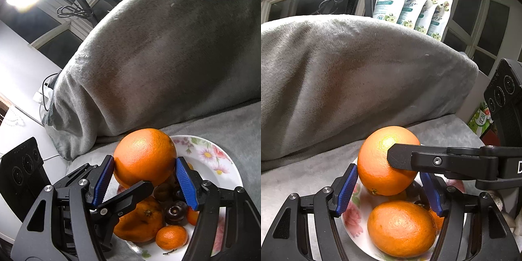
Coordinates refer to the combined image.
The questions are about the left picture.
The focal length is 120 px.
- The white floral plate @ (212, 156) — depth (millimetres)? Just the number.
= 112
- how far apart point (45, 172) and the white floral plate @ (212, 156)
Measure in millimetres. Just the number.
= 588
- What's the depth to point (67, 203) (millimetres)? Just the number.
= 66
